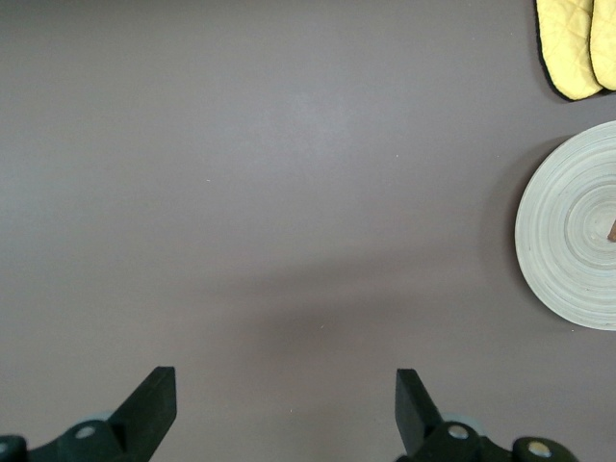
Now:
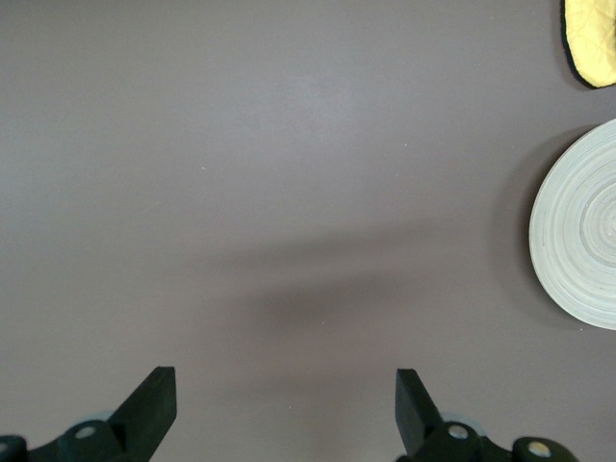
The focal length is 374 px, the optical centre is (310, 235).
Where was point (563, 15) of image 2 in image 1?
[538, 36]
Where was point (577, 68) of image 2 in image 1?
[555, 83]
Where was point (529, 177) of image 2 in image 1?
[515, 185]
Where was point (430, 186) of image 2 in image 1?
[421, 194]
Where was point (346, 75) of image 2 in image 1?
[340, 93]
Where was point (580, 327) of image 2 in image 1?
[571, 329]
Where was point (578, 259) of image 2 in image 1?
[564, 262]
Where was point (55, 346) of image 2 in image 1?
[65, 351]
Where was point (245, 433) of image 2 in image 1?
[247, 437]
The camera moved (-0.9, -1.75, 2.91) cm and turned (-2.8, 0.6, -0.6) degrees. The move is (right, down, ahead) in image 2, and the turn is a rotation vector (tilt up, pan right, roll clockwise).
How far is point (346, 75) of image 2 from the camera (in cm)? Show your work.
Same point in image 1: (340, 93)
Lens distortion: small
With the camera's turn undone = (340, 93) rotated by (2.8, -0.6, 0.6) degrees = (338, 72)
Shift in x = 338 − 346 = -8 px, too small to triangulate
Depth by eye ≈ 49.4 cm
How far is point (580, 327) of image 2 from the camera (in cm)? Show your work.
Same point in image 1: (571, 329)
Lens distortion: small
With the camera's turn undone = (571, 329) rotated by (2.8, -0.6, 0.6) degrees = (561, 312)
Shift in x = 561 − 580 = -19 px
Pixels from centre = 561 − 310 = 251 px
Depth = (focal length × move right − pixels from centre × move ahead) / shift = (374 × (-0.9) − 251 × 2.91) / (-19) = (-336.6 − 730.41) / (-19) = -1067.01 / (-19) = 56.2 cm
